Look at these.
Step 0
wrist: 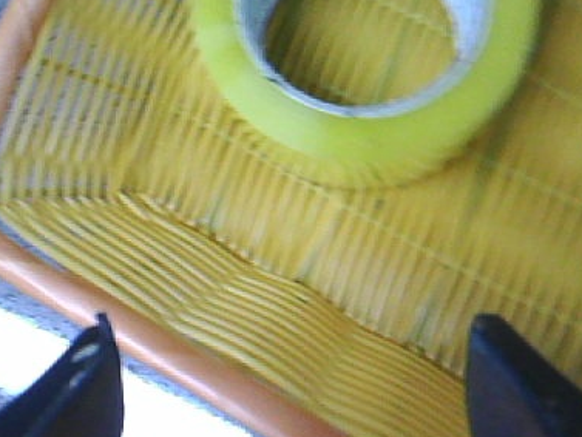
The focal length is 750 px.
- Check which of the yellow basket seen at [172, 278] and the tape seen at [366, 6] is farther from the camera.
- The tape is more distant.
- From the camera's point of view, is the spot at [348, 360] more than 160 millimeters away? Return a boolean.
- true
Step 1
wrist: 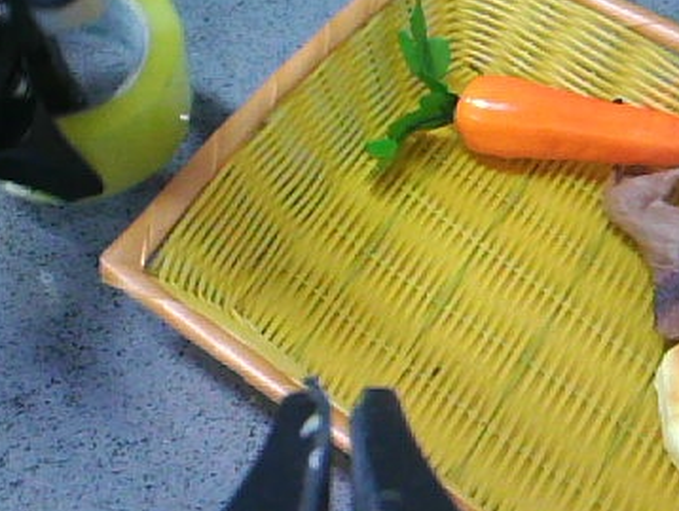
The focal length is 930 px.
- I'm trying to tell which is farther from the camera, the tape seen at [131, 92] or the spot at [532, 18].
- I think the spot at [532, 18].
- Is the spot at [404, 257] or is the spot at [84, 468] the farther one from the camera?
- The spot at [404, 257] is the farther one.
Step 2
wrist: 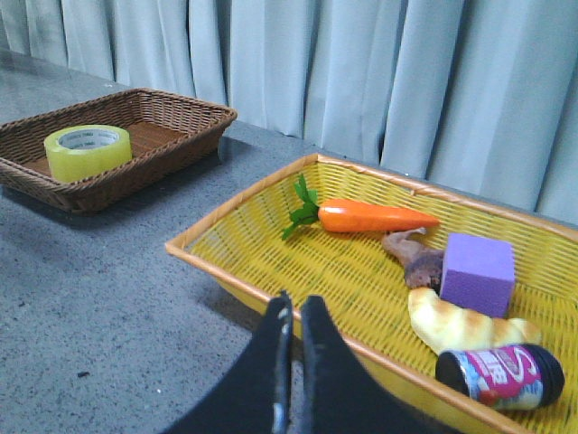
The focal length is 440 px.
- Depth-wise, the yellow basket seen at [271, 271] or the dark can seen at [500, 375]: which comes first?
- Pretty sure it's the dark can.
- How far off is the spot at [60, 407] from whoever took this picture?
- Maybe 342 millimeters.
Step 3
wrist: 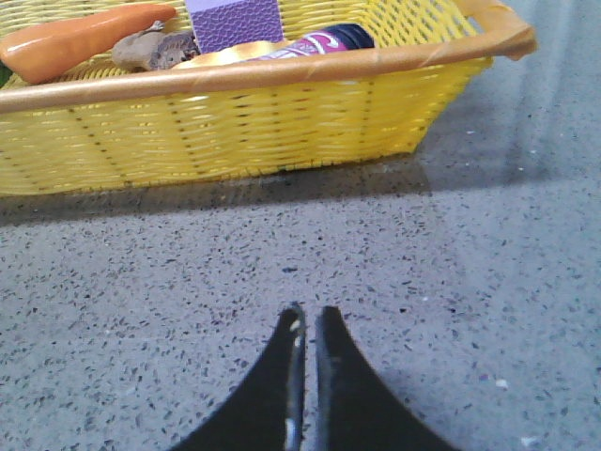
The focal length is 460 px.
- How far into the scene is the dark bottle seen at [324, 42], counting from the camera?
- It's 241 millimeters away.
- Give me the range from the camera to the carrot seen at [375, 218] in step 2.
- It's roughly 524 millimeters from the lens.
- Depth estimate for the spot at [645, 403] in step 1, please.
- Roughly 416 millimeters.
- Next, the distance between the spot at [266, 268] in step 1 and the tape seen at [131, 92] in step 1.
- About 102 millimeters apart.
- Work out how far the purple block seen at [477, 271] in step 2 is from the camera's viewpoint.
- 411 millimeters from the camera.
